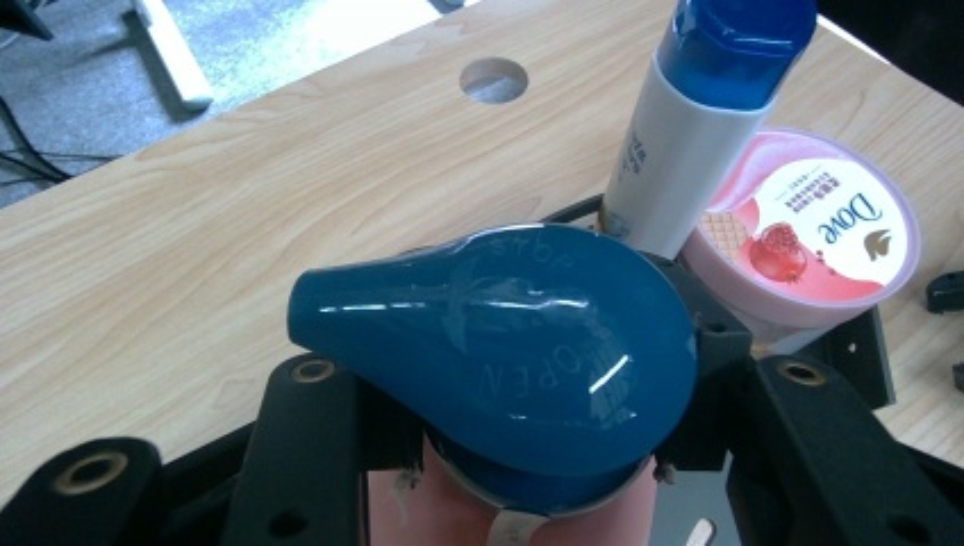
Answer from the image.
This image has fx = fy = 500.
Next: overall length of the glossy teal-blue flip cap at column 517, row 326. Report lengths in m. Roughly is fine. Use a full sentence. The maximum extent of the glossy teal-blue flip cap at column 517, row 326 is roughly 0.06 metres.
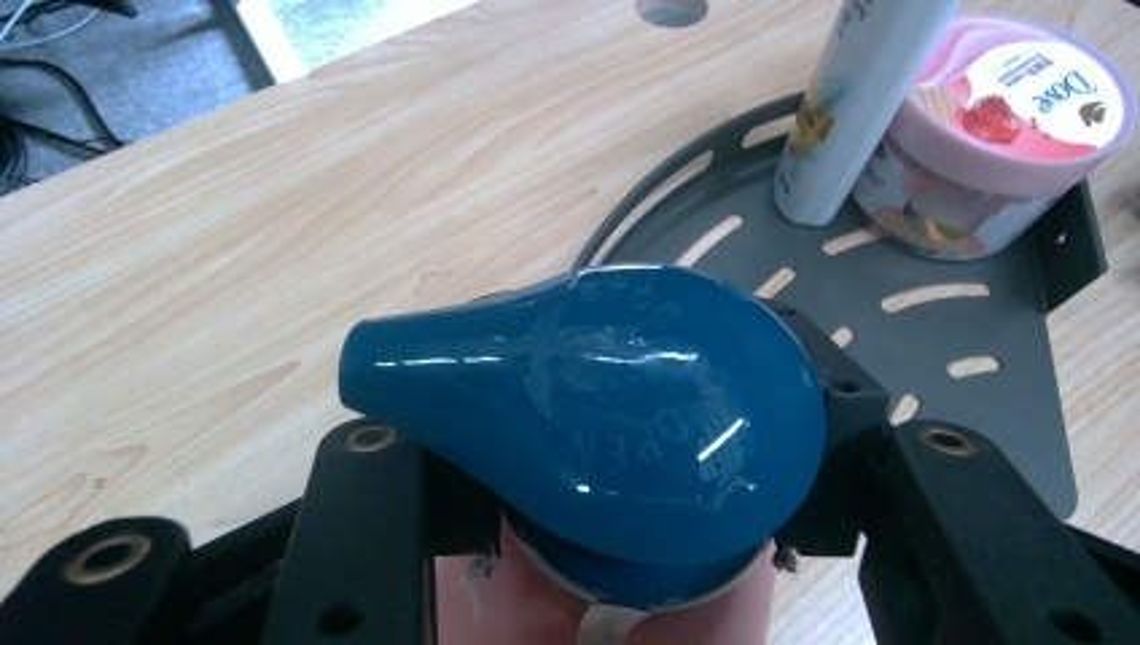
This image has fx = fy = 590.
Next: overall length of the glossy blue teardrop cap at column 611, row 388. Report lengths in m. Roughly is fine. Use a full sentence. The maximum extent of the glossy blue teardrop cap at column 611, row 388 is roughly 0.06 metres.
